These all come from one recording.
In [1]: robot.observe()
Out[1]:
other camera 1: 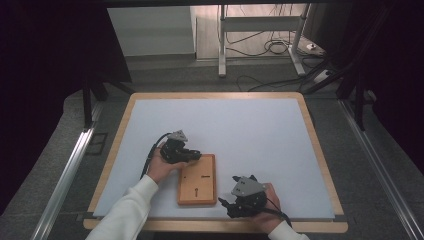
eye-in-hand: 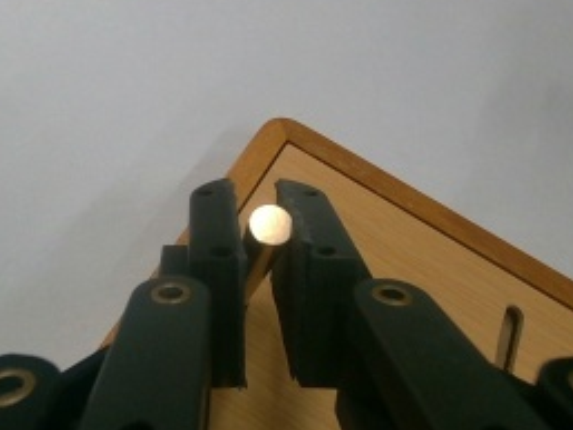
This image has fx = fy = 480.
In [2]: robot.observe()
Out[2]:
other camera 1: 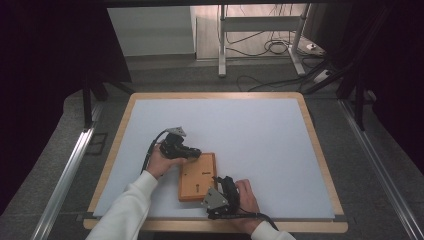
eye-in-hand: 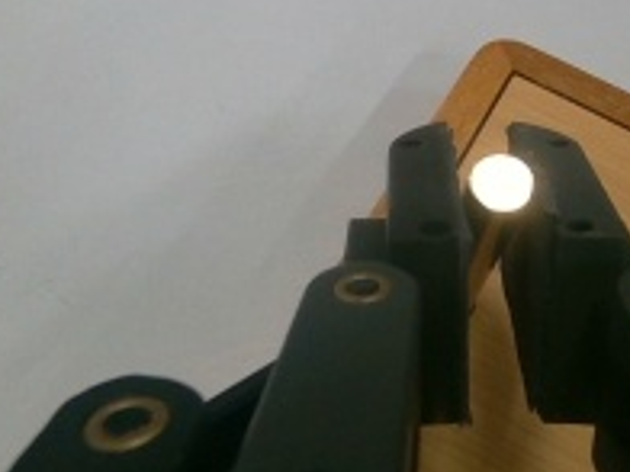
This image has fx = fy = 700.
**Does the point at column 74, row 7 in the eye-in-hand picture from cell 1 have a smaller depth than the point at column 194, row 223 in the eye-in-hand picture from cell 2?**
no

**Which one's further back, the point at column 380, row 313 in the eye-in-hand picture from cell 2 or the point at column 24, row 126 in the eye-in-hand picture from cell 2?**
point at column 24, row 126 in the eye-in-hand picture from cell 2

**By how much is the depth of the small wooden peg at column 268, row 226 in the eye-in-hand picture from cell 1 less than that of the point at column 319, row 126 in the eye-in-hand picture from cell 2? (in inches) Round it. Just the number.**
2

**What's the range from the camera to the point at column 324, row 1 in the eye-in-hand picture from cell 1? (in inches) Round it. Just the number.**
9

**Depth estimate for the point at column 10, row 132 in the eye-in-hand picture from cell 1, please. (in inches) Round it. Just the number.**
5

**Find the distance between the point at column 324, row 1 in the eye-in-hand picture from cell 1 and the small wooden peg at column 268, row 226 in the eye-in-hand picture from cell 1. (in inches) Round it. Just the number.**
6

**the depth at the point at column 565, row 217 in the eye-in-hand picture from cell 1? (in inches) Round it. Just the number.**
8

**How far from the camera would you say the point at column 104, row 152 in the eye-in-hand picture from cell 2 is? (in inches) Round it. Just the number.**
5

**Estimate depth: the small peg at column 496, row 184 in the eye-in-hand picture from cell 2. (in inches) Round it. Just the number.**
3

